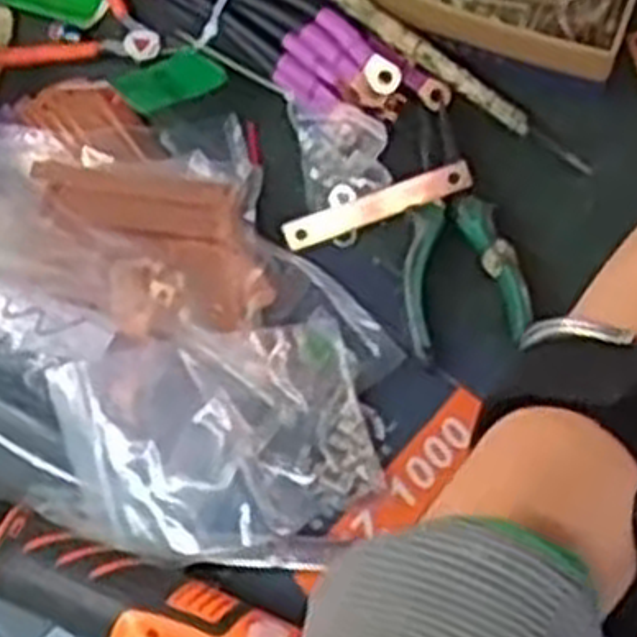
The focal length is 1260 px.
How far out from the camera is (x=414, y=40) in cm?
68.1

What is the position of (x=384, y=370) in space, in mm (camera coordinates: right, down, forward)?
(33, 26, 629)

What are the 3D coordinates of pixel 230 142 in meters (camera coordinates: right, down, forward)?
(-0.048, -0.097, 0.690)

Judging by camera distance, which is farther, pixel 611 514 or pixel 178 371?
pixel 178 371

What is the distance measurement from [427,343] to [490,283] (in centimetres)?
5.5

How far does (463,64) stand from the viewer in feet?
2.338

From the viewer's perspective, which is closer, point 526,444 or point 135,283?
point 526,444

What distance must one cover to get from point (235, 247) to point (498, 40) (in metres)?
0.189

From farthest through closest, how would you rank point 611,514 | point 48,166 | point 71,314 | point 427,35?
point 427,35, point 48,166, point 71,314, point 611,514

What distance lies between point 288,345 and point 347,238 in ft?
0.244

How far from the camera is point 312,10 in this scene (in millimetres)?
673

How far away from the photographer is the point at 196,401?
58.7 cm

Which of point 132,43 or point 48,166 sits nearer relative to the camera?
point 48,166

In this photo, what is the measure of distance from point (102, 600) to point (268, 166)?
10.07 inches

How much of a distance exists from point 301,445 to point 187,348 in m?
0.071

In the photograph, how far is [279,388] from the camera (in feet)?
1.996

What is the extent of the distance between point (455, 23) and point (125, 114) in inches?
7.37

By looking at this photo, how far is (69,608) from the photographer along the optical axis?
541mm

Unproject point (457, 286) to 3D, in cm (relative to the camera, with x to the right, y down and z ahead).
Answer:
(7.2, -1.7, 64.8)

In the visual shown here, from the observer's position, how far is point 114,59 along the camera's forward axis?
707mm

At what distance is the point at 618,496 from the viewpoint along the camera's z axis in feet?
0.886

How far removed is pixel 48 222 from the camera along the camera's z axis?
0.617 m

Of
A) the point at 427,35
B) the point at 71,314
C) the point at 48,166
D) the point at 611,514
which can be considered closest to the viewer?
the point at 611,514
